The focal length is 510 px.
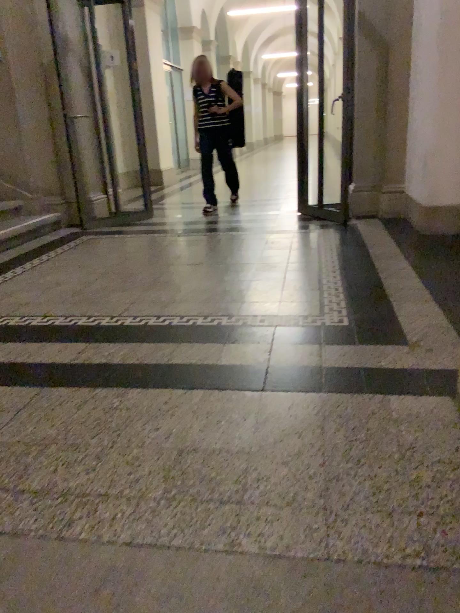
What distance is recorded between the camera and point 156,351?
210 cm

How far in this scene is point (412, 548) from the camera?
3.47 feet

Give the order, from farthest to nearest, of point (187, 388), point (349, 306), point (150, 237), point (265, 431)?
point (150, 237) > point (349, 306) > point (187, 388) > point (265, 431)

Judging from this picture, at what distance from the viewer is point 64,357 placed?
210 centimetres

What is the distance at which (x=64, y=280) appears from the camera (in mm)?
3295

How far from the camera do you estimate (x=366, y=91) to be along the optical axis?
4.51 meters

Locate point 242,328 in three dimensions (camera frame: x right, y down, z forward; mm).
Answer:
(58, 127, 2287)

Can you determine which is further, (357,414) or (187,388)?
(187,388)

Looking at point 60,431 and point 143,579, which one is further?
point 60,431

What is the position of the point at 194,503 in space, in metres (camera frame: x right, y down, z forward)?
(-0.08, 0.49, 1.23)

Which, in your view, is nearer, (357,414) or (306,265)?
(357,414)

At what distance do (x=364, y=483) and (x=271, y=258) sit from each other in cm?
230

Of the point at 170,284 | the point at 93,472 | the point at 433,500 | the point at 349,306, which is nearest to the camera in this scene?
the point at 433,500

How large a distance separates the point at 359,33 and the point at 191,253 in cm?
244

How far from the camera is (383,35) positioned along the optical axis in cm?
432

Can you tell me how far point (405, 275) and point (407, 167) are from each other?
1611mm

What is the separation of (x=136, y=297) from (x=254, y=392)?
1302 millimetres

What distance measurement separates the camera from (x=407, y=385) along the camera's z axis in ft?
5.62

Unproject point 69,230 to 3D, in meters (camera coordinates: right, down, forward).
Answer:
(-1.55, -0.68, 4.96)

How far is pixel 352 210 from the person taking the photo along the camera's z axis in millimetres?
4766

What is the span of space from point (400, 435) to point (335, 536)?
0.44 metres

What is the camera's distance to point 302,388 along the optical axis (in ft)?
5.71

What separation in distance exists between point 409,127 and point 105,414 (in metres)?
3.38
